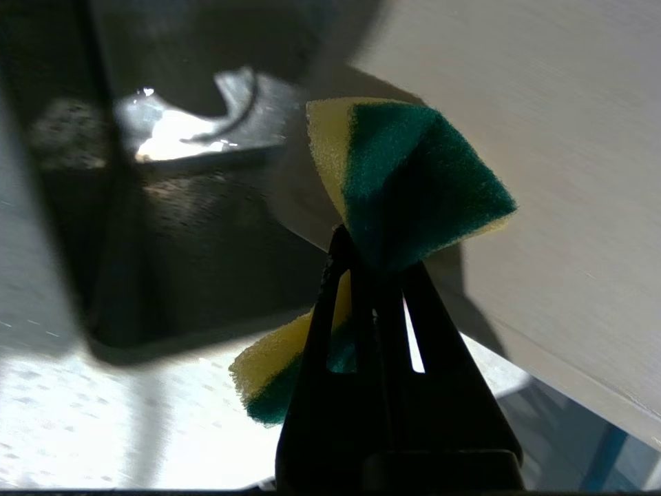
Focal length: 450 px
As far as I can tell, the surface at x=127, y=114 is 33 cm from the camera.
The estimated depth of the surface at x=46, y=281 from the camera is 15 cm.
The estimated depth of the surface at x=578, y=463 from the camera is 60 cm.
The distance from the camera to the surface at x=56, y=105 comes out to 19 cm.
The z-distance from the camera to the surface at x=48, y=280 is 15 cm.
